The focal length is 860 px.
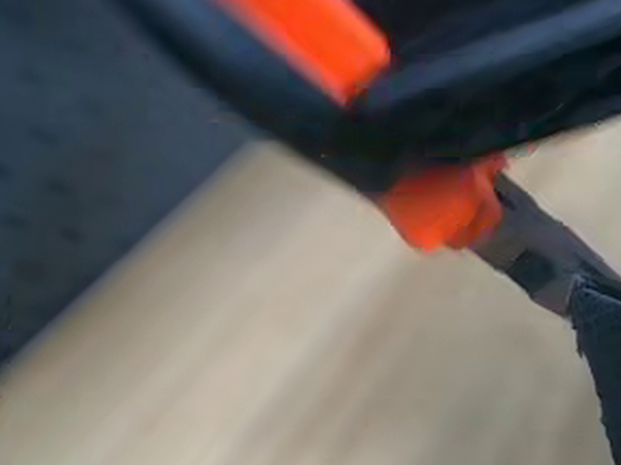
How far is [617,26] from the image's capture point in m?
0.138

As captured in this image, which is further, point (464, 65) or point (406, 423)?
point (406, 423)

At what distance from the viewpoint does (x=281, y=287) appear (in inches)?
13.91

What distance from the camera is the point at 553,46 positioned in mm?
140

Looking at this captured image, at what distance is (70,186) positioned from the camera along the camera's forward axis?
0.321 metres

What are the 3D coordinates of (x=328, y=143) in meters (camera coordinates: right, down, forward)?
(0.003, -0.016, 0.154)

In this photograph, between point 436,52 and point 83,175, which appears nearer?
point 436,52

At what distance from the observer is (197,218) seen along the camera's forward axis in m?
0.390

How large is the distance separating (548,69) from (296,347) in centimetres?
20.4

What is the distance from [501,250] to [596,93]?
0.060 metres

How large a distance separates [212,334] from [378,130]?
0.199 m

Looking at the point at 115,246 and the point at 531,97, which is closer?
the point at 531,97

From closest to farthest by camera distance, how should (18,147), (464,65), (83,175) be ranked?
(464,65) → (18,147) → (83,175)

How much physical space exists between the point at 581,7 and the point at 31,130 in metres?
0.208

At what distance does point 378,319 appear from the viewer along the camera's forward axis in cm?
33.7

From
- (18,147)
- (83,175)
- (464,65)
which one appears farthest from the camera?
(83,175)

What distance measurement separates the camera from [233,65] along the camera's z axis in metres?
0.149

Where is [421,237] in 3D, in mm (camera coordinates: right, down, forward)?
(22, 1, 175)

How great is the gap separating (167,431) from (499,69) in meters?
0.204

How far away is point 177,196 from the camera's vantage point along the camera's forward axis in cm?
38.7

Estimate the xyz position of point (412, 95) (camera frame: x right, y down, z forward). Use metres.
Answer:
(0.017, -0.023, 0.145)

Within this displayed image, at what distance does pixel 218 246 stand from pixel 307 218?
4.2 centimetres

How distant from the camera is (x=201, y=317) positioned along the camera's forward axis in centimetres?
34.2
